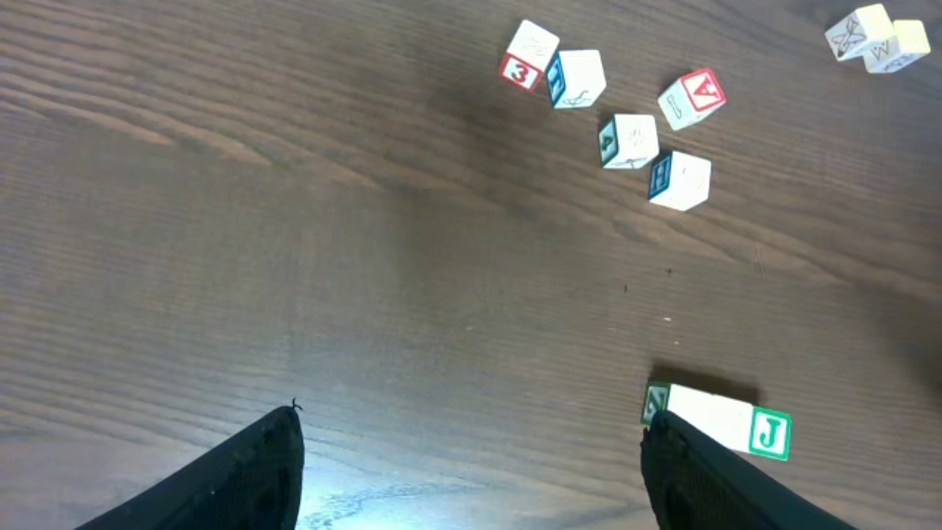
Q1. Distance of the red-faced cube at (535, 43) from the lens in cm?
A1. Maybe 32.3 cm.

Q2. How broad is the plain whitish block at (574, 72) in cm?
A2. It's about 4.1 cm across.

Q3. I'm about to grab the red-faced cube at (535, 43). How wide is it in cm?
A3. Close to 2.9 cm.

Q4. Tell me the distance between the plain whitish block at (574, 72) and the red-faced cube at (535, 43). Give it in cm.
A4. My estimate is 3.3 cm.

